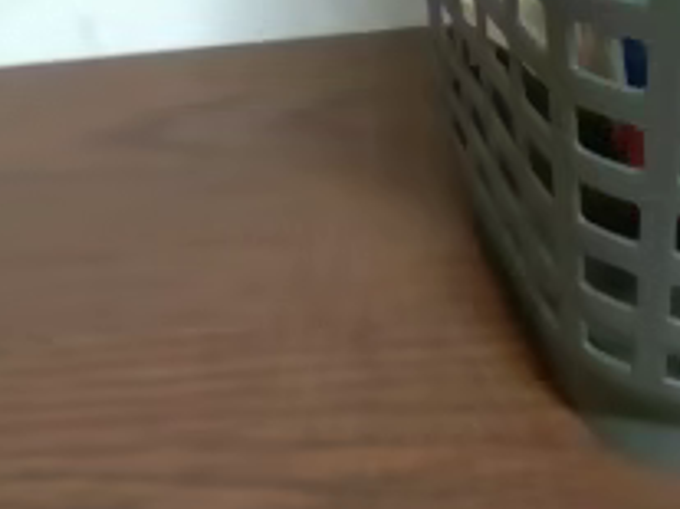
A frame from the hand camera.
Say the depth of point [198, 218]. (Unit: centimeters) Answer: 46.6 cm.
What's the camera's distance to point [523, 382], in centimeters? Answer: 36.7 cm.
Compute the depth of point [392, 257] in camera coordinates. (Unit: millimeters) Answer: 433 mm.
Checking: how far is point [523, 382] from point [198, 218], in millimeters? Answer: 169 mm.
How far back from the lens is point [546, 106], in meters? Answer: 0.284 m.
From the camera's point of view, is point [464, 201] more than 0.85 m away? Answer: No.
